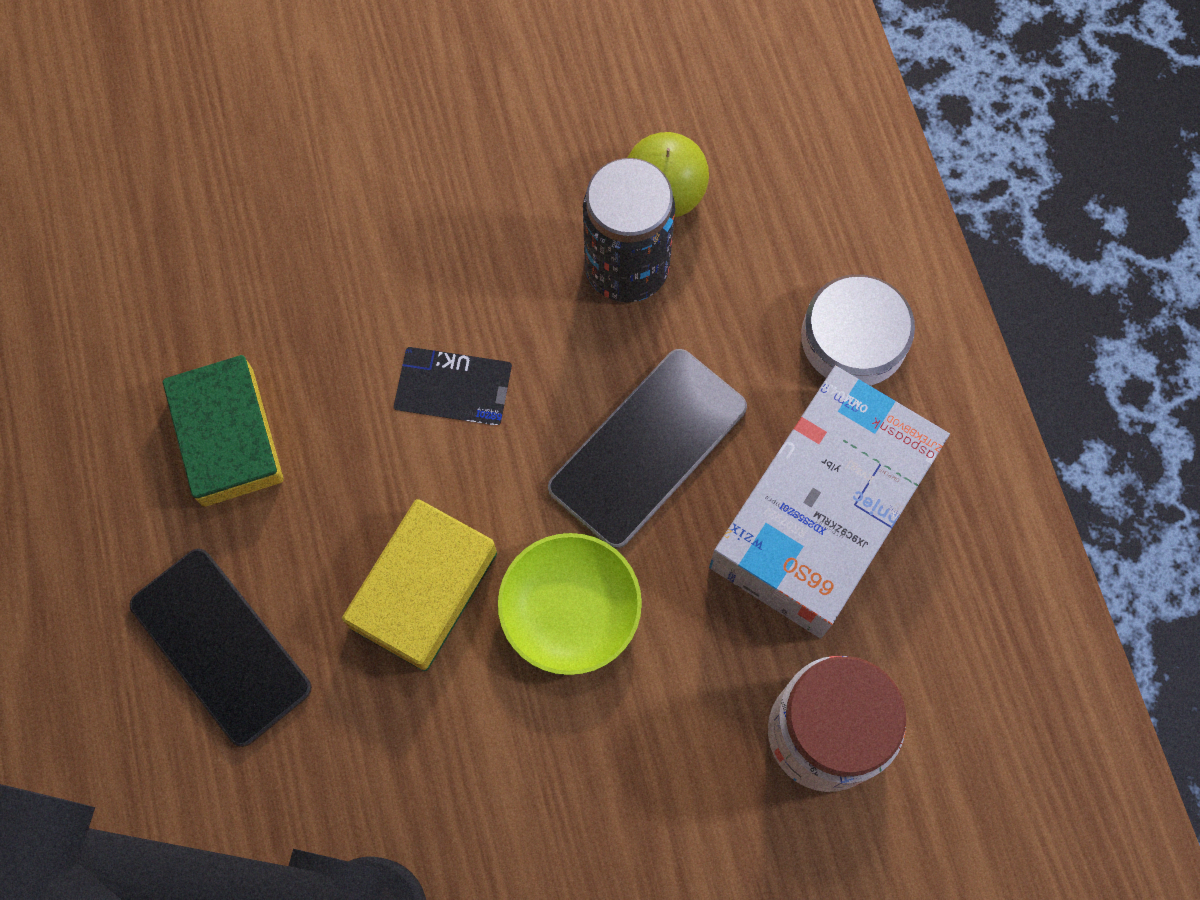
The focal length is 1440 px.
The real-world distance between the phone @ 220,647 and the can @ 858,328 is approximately 54 centimeters.
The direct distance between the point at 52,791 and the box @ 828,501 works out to 60 centimeters.
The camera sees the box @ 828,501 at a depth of 105 centimeters.
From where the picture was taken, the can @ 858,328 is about 112 centimeters away.
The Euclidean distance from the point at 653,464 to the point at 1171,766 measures 103 centimeters.
